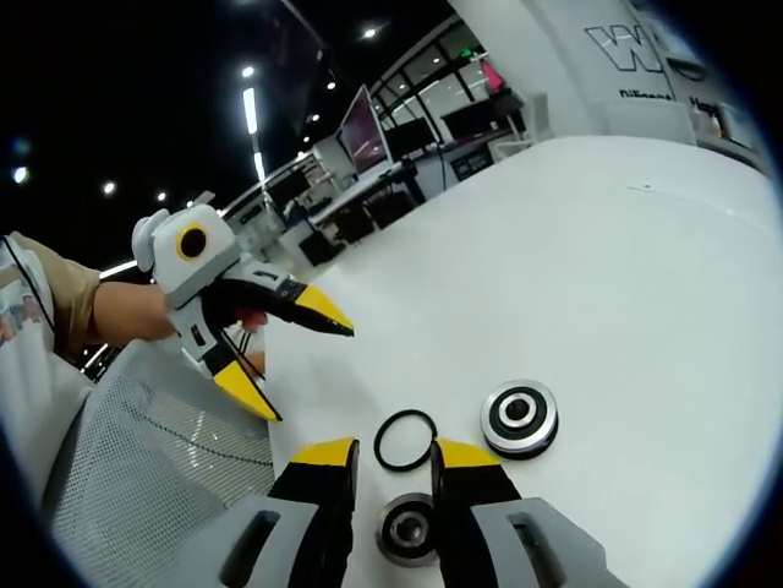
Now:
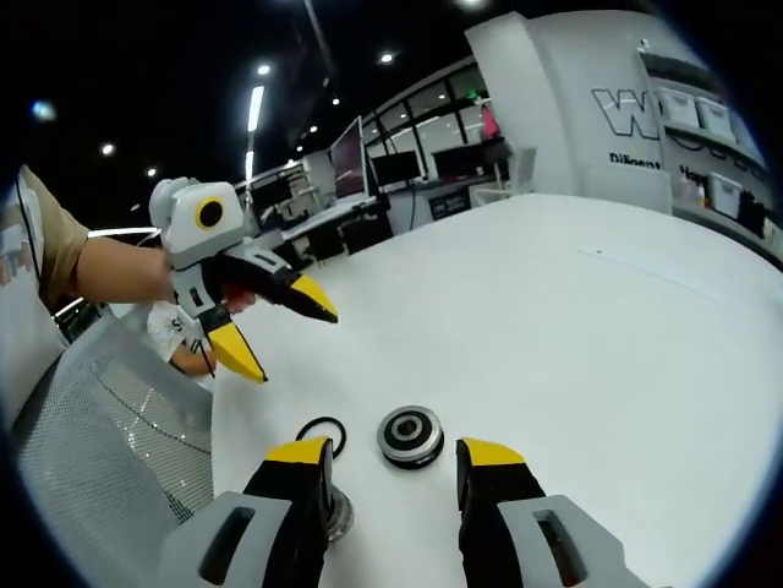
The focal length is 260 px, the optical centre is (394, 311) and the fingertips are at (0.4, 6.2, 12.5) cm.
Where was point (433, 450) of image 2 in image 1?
[548, 437]
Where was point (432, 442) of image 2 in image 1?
[549, 427]
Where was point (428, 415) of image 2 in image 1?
[541, 392]
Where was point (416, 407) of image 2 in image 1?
[520, 382]
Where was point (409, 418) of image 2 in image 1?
[517, 397]
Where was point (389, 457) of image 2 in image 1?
[496, 448]
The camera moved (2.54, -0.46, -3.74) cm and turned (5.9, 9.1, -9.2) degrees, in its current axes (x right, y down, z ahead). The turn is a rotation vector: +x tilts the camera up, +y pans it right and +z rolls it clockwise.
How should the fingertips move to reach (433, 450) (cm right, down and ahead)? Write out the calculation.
In image 1: (548, 437)
Lens distortion: too large to triangulate
Estimated depth ≈ 14.2 cm
Right of the camera ≈ 2.4 cm
Down from the camera ≈ 8.6 cm
From the fingertips = (right, down, depth) − fingertips = (2.4, 8.6, 14.2) − (0.4, 6.2, 12.5) = (2.0, 2.4, 1.7) cm
Between the fingers? no
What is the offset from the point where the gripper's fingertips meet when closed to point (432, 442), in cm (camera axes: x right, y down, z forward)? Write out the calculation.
In image 1: (549, 427)
Lens distortion: too large to triangulate
Estimated depth ≈ 14.2 cm
Right of the camera ≈ 2.3 cm
Down from the camera ≈ 8.0 cm
From the fingertips = (right, down, depth) − fingertips = (2.3, 8.0, 14.2) − (0.4, 6.2, 12.5) = (1.9, 1.8, 1.7) cm
Between the fingers? no
